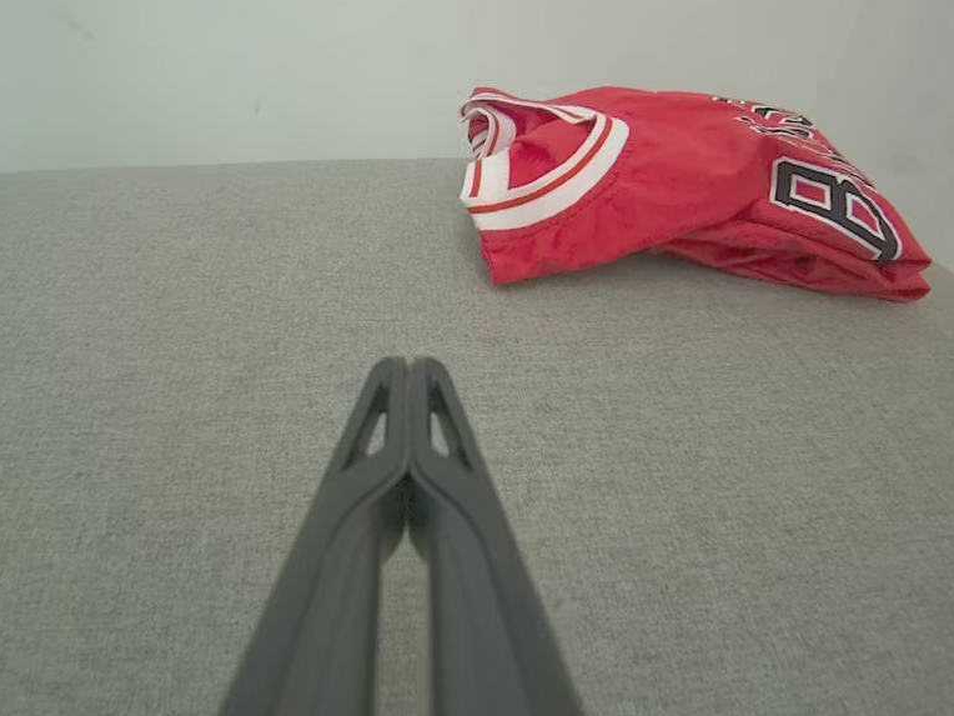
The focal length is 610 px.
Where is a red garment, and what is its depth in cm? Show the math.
Position in the image: (679, 183)
Opposite edges: (463, 182), (887, 199)
Size in pixels = sqrt((887 - 463)^2 + (199 - 182)^2) = 424 px
Actual size ≈ 19.4 cm
Depth = focal length * actual size / size in pixels = 610 * 19.4 / 424 = 27.9 cm
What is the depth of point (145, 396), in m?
0.241
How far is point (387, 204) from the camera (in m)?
0.370
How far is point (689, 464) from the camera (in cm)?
20.7
